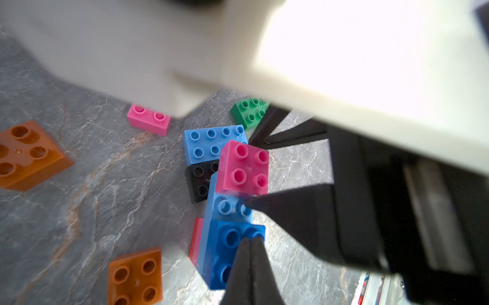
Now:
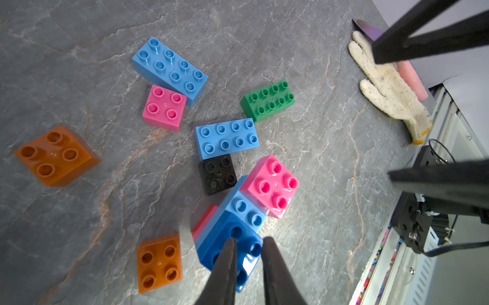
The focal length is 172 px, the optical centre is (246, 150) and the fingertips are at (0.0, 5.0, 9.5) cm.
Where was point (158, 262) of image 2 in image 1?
[134, 280]
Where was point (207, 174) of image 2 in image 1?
[195, 180]
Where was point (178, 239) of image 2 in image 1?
[159, 253]
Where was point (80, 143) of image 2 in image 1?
[52, 142]
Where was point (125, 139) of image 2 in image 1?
[105, 141]
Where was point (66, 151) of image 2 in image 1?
[34, 148]
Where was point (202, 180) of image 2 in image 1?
[189, 187]
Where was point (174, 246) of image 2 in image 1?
[154, 260]
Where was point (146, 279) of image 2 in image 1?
[118, 300]
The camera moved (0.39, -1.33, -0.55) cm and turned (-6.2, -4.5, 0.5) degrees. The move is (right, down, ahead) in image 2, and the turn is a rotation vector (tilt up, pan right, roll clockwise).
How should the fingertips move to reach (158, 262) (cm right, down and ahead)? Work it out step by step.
In image 1: (134, 280)
Lens distortion: small
Without the rotation = (134, 280) rotated by (6.2, 4.5, -0.5) degrees = (160, 249)
Shift in y = 249 - 262 = -13 px
Pixels from centre = 249 - 150 = 99 px
Depth = (focal length * move down - pixels from centre * move ahead) / shift = (172 * (-1.33) - 99 * (-0.55)) / (-13) = (-228.76 - (-54.45)) / (-13) = -174.31 / (-13) = 13.4 cm
Right of the camera ~ -6.9 cm
Down from the camera ~ 8.2 cm
From the fingertips = (right, down, depth) - fingertips = (-6.9, 8.2, 13.4) - (0.0, 5.0, 9.5) = (-6.9, 3.2, 3.9) cm
Between the fingers? no
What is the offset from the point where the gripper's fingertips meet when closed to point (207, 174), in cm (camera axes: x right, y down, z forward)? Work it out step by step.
In image 1: (195, 180)
Lens distortion: small
Without the rotation = (195, 180) rotated by (6.2, 4.5, -0.5) degrees = (210, 161)
Shift in y = 161 - 174 = -13 px
Pixels from centre = 161 - 150 = 11 px
Depth = (focal length * move down - pixels from centre * move ahead) / shift = (172 * (-1.33) - 11 * (-0.55)) / (-13) = (-228.76 - (-6.05)) / (-13) = -222.71 / (-13) = 17.1 cm
Right of the camera ~ -3.9 cm
Down from the camera ~ 2.2 cm
From the fingertips = (right, down, depth) - fingertips = (-3.9, 2.2, 17.1) - (0.0, 5.0, 9.5) = (-3.9, -2.8, 7.6) cm
Between the fingers? no
